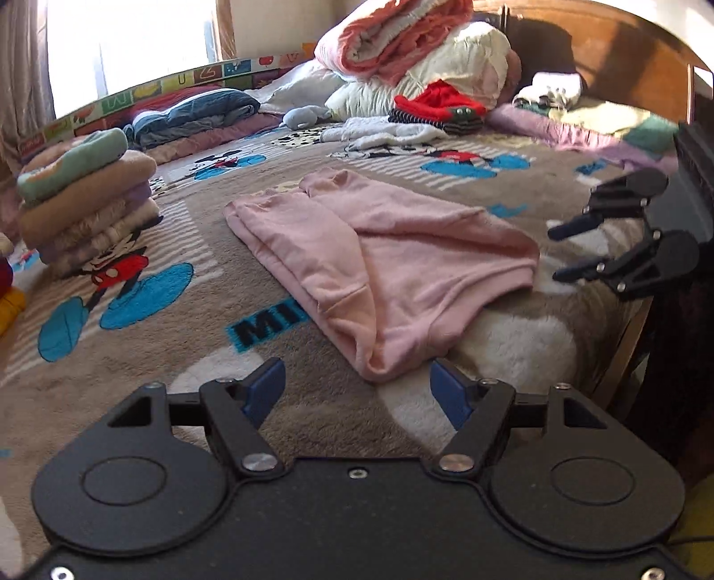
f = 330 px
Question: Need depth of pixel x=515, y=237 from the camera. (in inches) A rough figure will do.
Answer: 11 in or so.

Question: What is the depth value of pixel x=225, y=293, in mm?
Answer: 275 mm from the camera.

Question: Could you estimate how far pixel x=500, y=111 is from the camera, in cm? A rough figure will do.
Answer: Its depth is about 80 cm.

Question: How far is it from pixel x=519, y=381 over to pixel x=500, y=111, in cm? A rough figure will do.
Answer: Just about 89 cm.

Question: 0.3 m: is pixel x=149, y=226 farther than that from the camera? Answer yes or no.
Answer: yes

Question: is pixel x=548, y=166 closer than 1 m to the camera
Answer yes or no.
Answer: yes

